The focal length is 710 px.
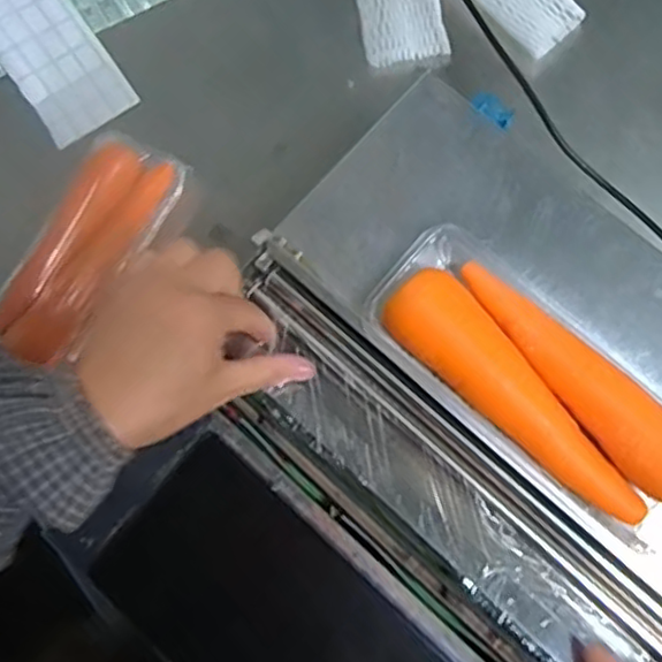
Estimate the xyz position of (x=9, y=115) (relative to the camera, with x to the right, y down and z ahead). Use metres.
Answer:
(-0.322, -0.225, 0.752)

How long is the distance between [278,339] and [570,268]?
0.207m

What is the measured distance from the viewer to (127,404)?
1.367 ft

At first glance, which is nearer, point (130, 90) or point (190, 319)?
point (190, 319)

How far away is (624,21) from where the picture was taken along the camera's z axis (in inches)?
26.24

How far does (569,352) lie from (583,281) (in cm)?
6.7

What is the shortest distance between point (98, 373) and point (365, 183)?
8.42 inches

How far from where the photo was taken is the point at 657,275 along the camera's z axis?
1.525 feet

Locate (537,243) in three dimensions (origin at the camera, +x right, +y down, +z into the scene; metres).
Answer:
(0.146, -0.062, 0.479)

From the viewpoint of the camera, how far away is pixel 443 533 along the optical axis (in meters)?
0.460

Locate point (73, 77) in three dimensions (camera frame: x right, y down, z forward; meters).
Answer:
(-0.259, -0.262, 0.738)

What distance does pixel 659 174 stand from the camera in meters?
0.633

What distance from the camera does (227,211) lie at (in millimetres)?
701

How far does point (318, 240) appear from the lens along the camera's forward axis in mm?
497

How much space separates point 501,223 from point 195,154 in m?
0.352

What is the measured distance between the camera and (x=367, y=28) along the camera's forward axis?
690mm

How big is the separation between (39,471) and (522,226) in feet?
1.065

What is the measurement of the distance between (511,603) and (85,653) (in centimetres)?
36.8

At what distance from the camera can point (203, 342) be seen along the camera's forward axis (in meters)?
0.433
